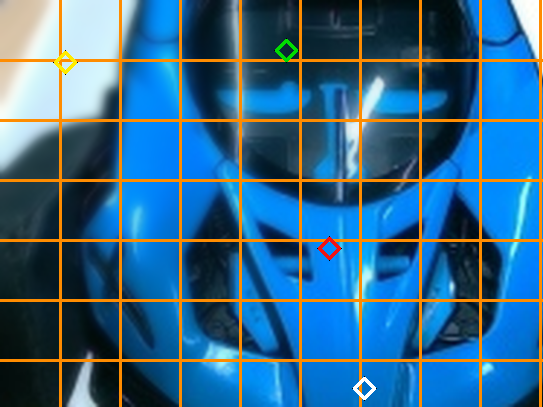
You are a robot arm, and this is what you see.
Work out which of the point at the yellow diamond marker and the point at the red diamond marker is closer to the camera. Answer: The point at the red diamond marker.
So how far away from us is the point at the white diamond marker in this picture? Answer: 74 mm.
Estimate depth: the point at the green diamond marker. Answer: 87 mm.
